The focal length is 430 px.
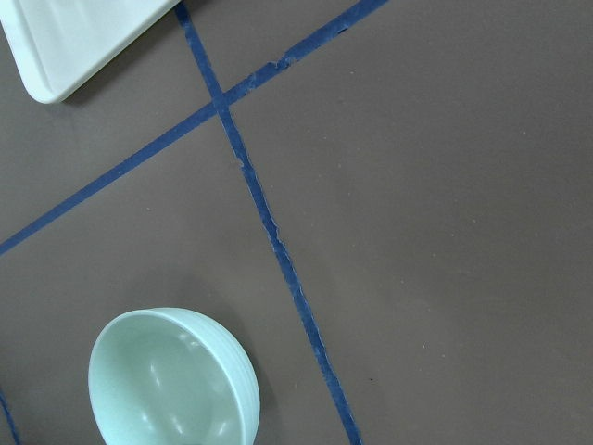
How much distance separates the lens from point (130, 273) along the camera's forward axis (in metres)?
0.36

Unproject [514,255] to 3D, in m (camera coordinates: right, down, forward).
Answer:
(0.119, 0.019, 0.235)

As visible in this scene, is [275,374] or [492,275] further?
[275,374]

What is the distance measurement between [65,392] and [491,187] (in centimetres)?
42.6

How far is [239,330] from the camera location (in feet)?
1.05

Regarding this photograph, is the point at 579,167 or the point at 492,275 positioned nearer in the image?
the point at 579,167

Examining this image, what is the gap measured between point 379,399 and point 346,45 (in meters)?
0.22

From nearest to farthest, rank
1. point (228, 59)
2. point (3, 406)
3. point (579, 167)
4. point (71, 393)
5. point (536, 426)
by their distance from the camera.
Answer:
point (579, 167), point (536, 426), point (228, 59), point (71, 393), point (3, 406)

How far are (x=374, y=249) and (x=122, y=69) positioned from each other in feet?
0.80

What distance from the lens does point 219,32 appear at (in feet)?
0.98

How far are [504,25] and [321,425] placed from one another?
0.897 feet

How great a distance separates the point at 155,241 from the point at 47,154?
0.14 m

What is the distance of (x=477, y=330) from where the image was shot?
248 millimetres

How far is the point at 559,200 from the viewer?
22.3 cm

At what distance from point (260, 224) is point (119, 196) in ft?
0.45

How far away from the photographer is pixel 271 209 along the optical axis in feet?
0.97

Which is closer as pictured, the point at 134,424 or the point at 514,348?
the point at 514,348

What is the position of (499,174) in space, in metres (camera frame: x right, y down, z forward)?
(0.110, -0.025, 0.234)

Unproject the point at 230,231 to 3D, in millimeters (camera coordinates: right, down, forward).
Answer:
(-49, 7, 314)

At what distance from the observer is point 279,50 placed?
0.919 ft

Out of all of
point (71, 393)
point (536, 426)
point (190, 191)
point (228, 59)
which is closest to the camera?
point (536, 426)

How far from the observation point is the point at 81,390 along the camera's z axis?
40.9 cm

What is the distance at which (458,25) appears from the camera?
0.767 ft
